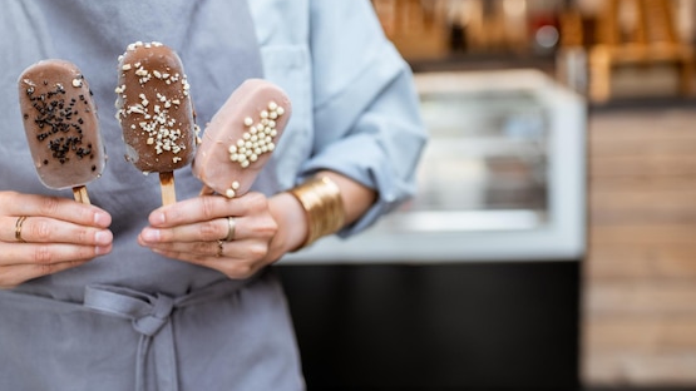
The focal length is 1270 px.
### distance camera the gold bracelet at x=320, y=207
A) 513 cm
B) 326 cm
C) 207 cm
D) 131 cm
D)

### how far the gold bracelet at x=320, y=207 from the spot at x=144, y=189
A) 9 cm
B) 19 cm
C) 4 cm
B)

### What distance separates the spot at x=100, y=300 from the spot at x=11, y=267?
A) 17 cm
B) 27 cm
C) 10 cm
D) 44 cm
C)

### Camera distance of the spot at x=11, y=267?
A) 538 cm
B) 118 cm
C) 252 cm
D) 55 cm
B)

